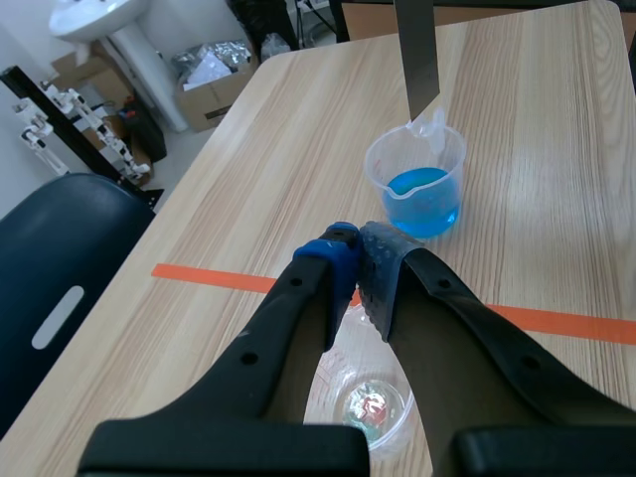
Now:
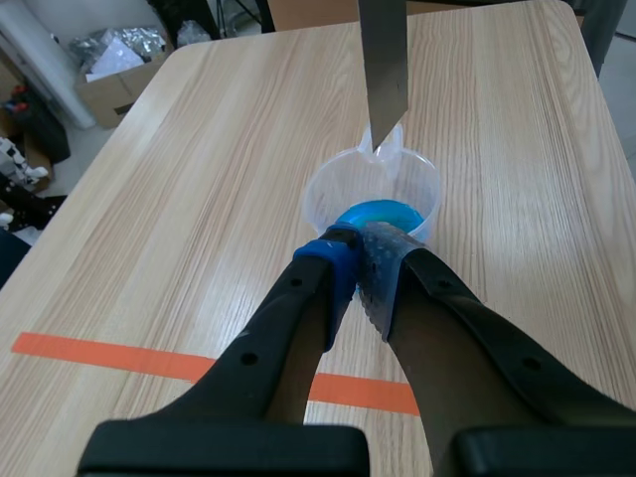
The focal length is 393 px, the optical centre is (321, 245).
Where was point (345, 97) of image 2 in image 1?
[404, 93]
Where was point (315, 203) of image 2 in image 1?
[372, 165]
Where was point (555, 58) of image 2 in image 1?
[594, 52]
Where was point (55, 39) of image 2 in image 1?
[159, 55]
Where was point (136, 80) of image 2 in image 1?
[224, 89]
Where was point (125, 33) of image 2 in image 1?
[217, 47]
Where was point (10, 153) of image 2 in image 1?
[122, 152]
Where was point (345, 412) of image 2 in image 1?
hidden
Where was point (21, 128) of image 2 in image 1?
[129, 131]
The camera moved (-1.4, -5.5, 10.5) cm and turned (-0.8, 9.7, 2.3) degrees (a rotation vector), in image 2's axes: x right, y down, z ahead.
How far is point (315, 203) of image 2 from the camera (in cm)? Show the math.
Match in image 1: (372, 165)
Lens distortion: small
With the camera's turn undone = (372, 165) rotated by (0.8, -9.7, -2.3) degrees = (302, 159)
Shift in y = 159 - 203 = -44 px
Pixels from centre = 159 - 245 = -86 px
Depth = (focal length * move down - pixels from centre * move ahead) / shift = (393 * (-5.5) - (-86) * 10.5) / (-44) = (-2161.5 - (-903)) / (-44) = -1258.5 / (-44) = 28.6 cm
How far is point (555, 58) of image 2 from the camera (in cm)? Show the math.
Match in image 1: (594, 52)
Lens distortion: small
With the camera's turn undone = (594, 52) rotated by (0.8, -9.7, -2.3) degrees = (499, 55)
Shift in x = 499 - 555 = -56 px
Pixels from centre = 499 - 321 = 178 px
Depth = (focal length * move right - pixels from centre * move ahead) / shift = (393 * (-1.4) - 178 * 10.5) / (-56) = (-550.2 - 1869) / (-56) = -2419.2 / (-56) = 43.2 cm
